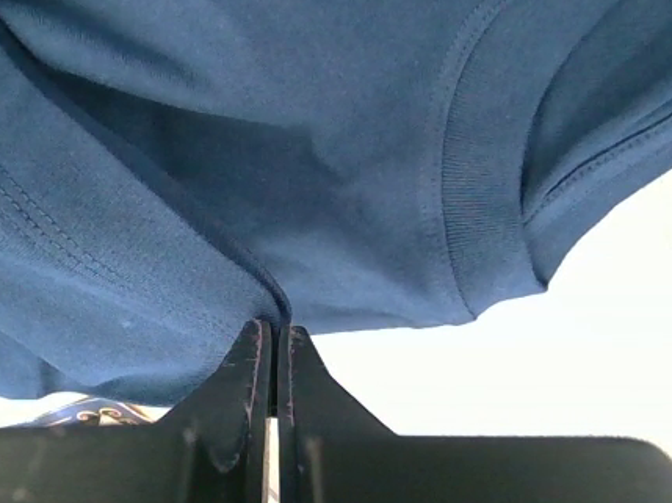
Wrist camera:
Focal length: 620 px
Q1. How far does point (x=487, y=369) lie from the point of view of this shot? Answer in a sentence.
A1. Point (x=487, y=369) sits about 239 millimetres away.

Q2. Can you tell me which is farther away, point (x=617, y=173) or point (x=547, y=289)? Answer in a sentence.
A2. It would be point (x=547, y=289).

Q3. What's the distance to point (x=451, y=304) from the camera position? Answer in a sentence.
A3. Its depth is about 202 millimetres.

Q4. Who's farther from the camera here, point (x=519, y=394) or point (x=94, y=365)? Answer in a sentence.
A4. Point (x=519, y=394) is the farther one.

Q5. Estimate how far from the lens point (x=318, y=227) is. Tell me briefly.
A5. Looks like 187 millimetres.

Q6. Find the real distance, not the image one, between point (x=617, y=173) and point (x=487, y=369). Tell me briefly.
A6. About 94 millimetres apart.

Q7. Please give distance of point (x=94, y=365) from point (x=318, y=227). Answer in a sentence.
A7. It comes to 89 millimetres.

